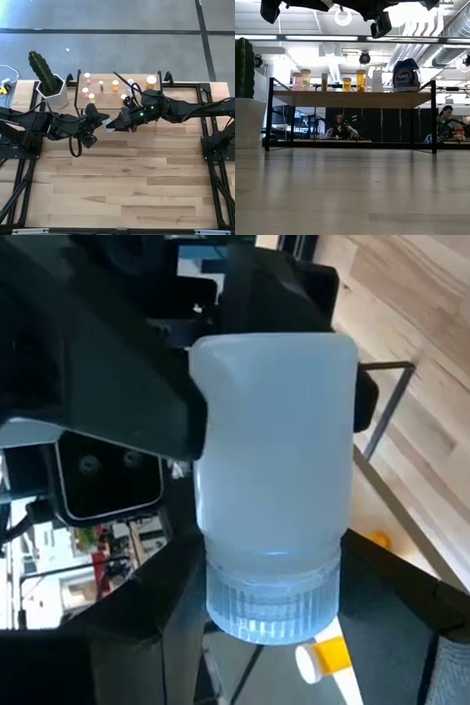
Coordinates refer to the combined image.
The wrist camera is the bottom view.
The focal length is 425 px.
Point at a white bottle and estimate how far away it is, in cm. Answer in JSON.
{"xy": [273, 483], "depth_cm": 9.1}
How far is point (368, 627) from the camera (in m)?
0.082
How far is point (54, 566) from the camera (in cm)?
388.1
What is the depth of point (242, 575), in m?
0.098
